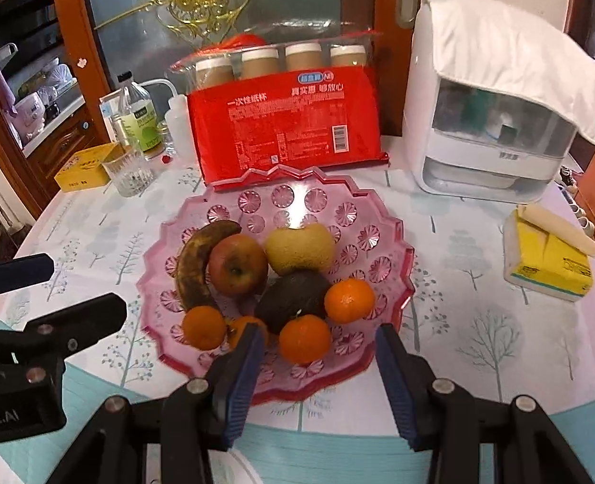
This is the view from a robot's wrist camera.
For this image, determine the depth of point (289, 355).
22.7 cm
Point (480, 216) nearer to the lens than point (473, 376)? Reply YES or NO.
NO
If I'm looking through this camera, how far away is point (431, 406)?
6.4 cm
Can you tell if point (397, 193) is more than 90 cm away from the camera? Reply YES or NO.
NO
